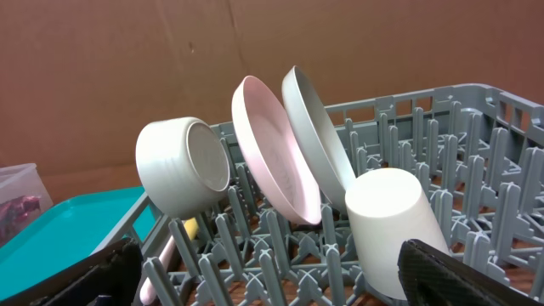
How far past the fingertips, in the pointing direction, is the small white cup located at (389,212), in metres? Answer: 0.084 m
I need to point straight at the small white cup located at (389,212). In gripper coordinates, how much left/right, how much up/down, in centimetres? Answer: Right 8.3 cm; down 4.6 cm
